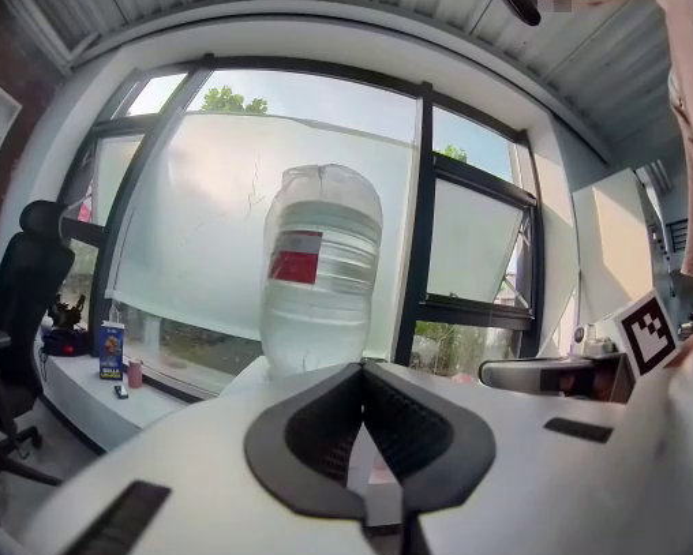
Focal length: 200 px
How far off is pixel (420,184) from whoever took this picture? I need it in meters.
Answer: 0.968m.
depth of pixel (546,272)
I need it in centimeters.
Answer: 97.9cm.
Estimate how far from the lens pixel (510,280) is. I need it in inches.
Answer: It's roughly 44.4in from the lens.
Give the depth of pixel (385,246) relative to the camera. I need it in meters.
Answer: Close to 1.003m.
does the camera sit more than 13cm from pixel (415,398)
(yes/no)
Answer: no
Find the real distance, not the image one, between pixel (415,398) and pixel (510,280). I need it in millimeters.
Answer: 1497mm
